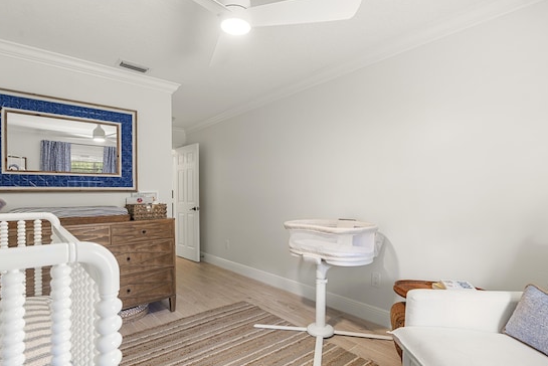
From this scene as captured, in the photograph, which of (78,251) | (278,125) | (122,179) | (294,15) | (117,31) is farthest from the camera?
(278,125)

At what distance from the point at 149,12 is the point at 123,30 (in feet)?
1.18

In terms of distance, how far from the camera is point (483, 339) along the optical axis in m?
1.30

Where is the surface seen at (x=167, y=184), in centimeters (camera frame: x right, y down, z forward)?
(-114, 2, 333)

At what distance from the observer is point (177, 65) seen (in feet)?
9.49

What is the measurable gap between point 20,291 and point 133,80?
2.92 m

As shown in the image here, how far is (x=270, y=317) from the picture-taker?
2.70 metres

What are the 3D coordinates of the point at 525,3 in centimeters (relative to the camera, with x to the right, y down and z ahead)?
(151, -107, 186)

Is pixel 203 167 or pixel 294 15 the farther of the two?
pixel 203 167

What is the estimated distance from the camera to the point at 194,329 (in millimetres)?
2467

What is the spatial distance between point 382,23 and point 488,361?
2.08m

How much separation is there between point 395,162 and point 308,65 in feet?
3.94

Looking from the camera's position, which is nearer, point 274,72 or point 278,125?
point 274,72

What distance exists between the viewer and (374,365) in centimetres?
192

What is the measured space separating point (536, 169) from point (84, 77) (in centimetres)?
354

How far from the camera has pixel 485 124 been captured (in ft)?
6.54

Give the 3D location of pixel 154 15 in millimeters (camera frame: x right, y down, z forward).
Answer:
(-788, -1102, 2101)

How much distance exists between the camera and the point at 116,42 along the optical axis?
2.47 m

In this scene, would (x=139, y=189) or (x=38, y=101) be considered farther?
(x=139, y=189)

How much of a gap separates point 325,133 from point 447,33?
4.13 feet

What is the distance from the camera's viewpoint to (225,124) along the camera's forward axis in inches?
176

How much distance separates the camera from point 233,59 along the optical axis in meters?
2.75

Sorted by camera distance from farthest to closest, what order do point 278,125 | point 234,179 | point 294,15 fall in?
point 234,179, point 278,125, point 294,15
